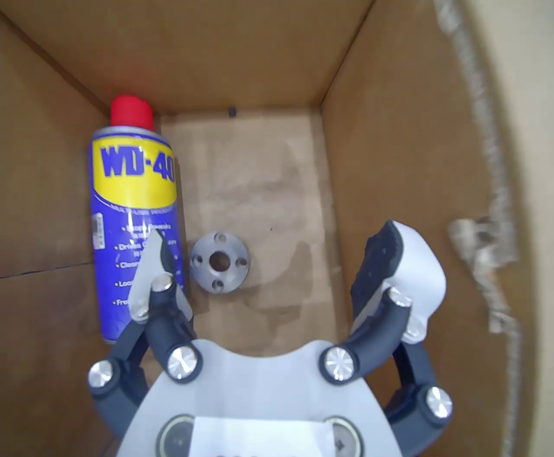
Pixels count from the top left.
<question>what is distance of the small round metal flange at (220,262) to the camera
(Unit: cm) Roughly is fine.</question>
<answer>20</answer>
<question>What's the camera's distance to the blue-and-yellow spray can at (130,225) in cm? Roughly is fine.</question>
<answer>14</answer>
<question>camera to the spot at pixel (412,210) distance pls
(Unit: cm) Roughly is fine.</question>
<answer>11</answer>
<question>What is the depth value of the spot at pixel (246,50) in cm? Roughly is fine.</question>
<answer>15</answer>
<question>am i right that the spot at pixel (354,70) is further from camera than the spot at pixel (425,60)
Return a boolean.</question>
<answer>True</answer>
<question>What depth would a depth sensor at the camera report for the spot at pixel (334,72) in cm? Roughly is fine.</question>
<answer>17</answer>
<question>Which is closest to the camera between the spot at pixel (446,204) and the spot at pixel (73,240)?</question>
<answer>spot at pixel (446,204)</answer>
